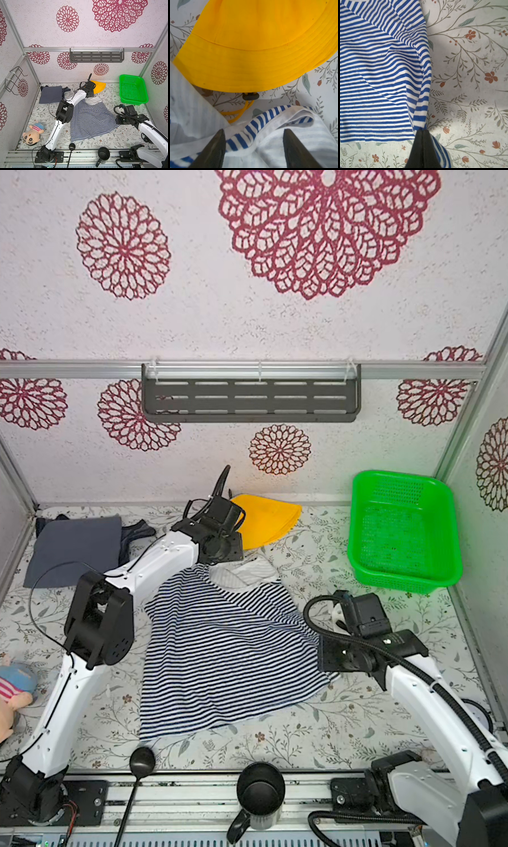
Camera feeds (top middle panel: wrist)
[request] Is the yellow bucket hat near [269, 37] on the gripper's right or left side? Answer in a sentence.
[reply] To reach the yellow bucket hat near [269, 37], the hand has to go right.
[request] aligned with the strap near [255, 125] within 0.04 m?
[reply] yes
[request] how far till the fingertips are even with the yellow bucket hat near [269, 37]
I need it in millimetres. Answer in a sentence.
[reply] The along-axis distance from the fingertips to the yellow bucket hat near [269, 37] works out to 87 mm.
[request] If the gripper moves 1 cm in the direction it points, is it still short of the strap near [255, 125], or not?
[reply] yes
